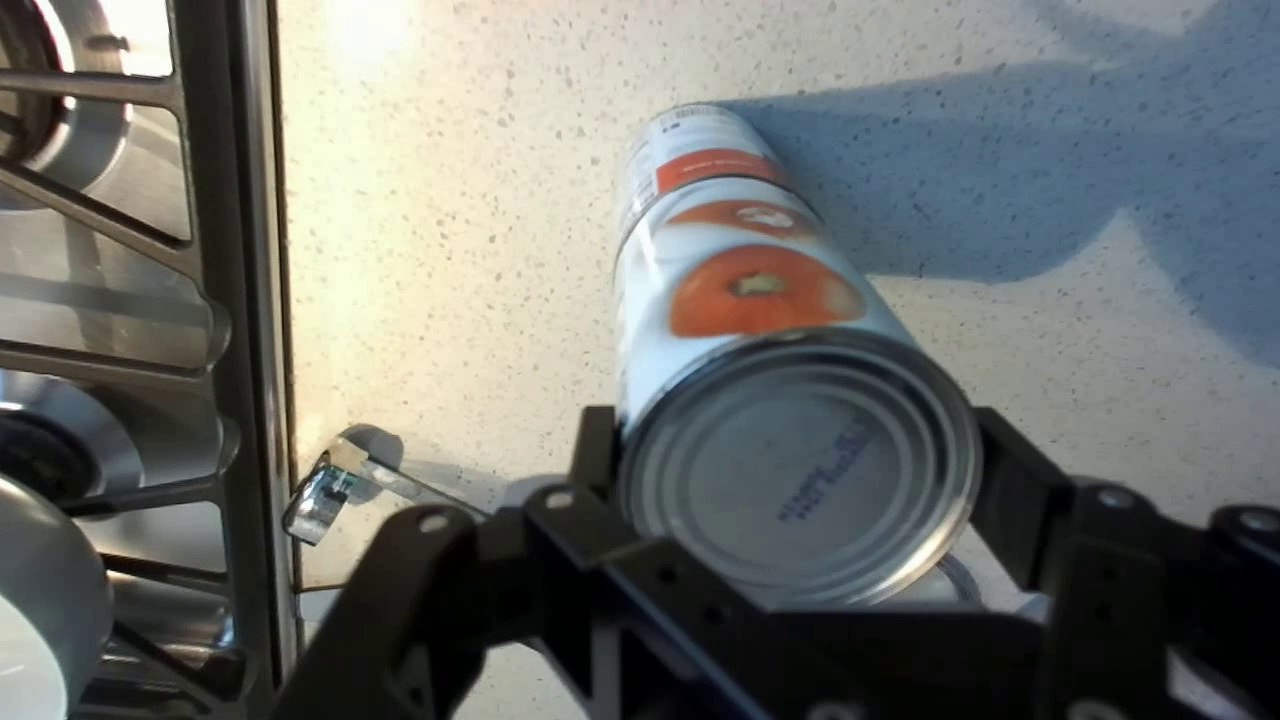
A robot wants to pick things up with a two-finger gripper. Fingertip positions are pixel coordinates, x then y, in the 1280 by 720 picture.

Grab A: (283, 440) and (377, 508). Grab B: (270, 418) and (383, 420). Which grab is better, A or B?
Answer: A

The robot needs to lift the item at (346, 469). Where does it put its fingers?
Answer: [[291, 456], [370, 492]]

